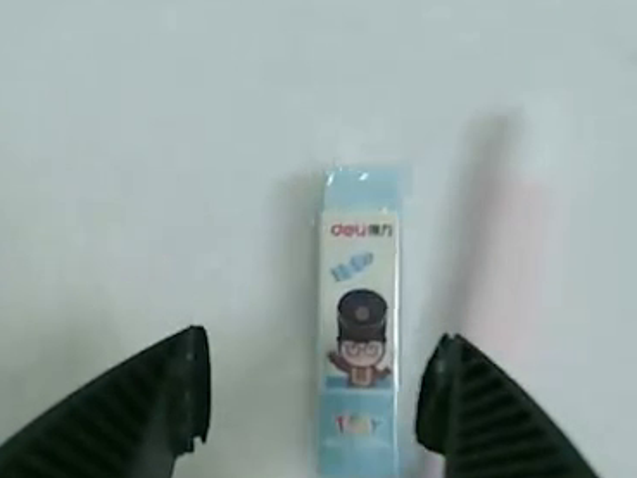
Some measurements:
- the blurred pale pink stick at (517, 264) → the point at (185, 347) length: 0.07 m
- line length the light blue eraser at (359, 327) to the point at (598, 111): 0.07 m
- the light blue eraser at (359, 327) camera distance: 0.16 m
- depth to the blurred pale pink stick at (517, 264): 0.17 m
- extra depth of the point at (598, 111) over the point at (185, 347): 0.04 m
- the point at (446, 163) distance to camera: 0.17 m
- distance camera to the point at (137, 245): 0.17 m
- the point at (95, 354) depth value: 0.17 m
